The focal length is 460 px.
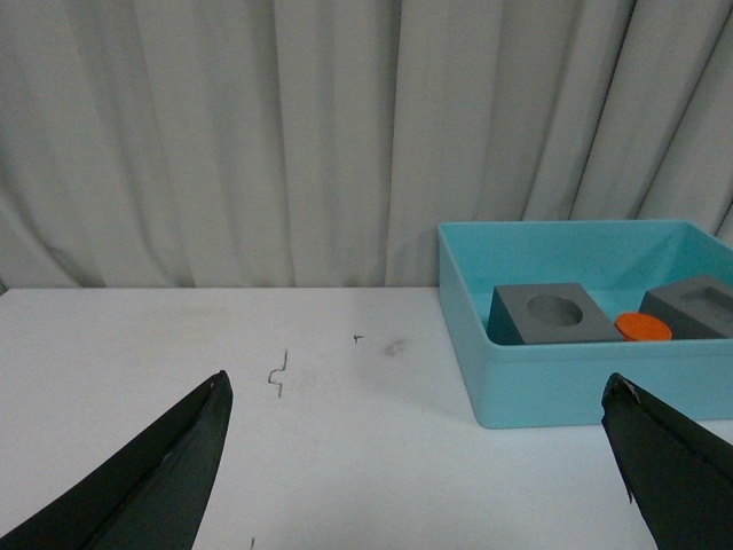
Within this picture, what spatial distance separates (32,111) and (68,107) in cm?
4.9

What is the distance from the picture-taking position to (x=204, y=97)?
1.523 ft

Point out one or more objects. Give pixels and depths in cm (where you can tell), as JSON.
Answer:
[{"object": "cylinder", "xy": [641, 328], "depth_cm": 40.9}, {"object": "box", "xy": [550, 391]}, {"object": "square-recess cube", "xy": [693, 307], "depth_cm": 44.0}, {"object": "round-recess cube", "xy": [556, 315], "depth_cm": 43.5}]

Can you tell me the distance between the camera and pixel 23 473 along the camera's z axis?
15.07 inches

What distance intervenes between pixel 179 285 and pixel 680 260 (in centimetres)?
65.4

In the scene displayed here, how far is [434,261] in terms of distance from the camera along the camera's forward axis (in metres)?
0.595

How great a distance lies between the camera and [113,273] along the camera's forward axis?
608mm

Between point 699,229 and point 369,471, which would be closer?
point 369,471

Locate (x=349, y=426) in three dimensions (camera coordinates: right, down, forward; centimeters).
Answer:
(-1.5, 13.4, 42.1)

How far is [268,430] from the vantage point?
418mm

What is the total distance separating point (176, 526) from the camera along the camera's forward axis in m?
0.078

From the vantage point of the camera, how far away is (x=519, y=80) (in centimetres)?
47.7

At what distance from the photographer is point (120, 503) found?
0.064m

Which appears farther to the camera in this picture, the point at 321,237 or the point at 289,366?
the point at 321,237

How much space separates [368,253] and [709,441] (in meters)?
0.522

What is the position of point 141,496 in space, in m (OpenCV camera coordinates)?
(-0.033, 0.032, 0.067)

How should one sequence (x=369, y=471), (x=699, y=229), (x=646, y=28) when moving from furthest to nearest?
1. (x=699, y=229)
2. (x=646, y=28)
3. (x=369, y=471)

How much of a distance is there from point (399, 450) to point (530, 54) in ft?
1.339
